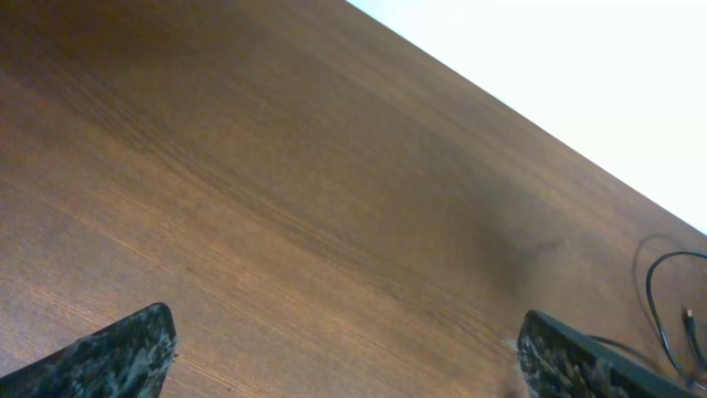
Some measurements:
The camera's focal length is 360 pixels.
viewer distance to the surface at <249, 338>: 15.4 inches
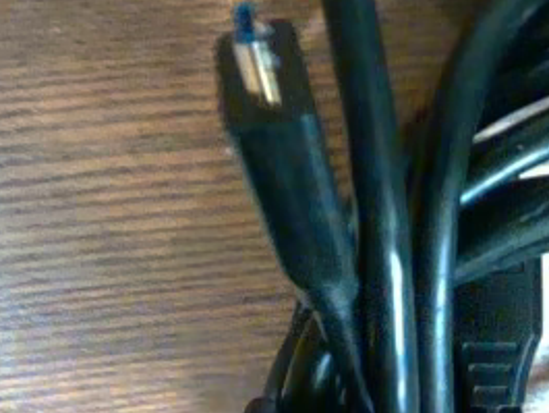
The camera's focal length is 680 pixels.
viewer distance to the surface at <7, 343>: 4.2 inches
